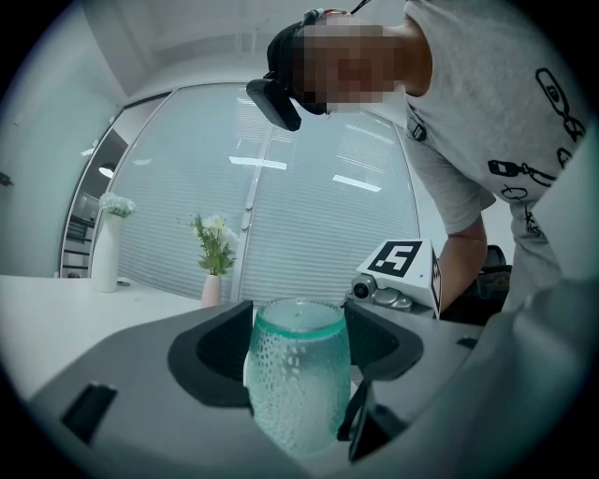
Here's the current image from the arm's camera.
[request] Quick check: how far is the point at x=380, y=198 from the point at x=389, y=182 (metres)? Reply in plain English.
[reply] About 0.178 m.
[request] What distance separates the point at x=380, y=198 from the camera (metres)? Reply in plain English.
[reply] It's about 0.767 m away.
[request] Would you say the point at x=221, y=136 sits under 0.33 m away from the camera? Yes or no?
[reply] No
[request] Determine whether the point at x=389, y=182 or the point at x=299, y=253 is closer to the camera. Reply in plain English.
[reply] The point at x=299, y=253.
[request] How much deeper does the point at x=351, y=196 sit in the image than the point at x=213, y=280 (metres)? Reply in plain English.
[reply] About 0.375 m.
[request] How far away does the point at x=207, y=171 sit from the point where this was shot (metres)? Reply in plain English.
[reply] Estimated at 0.600 m.
[request] Tell me the distance between the point at x=221, y=136 and the point at x=299, y=253. I need it in metres. Reply in plain English.
[reply] I get 0.801 m.
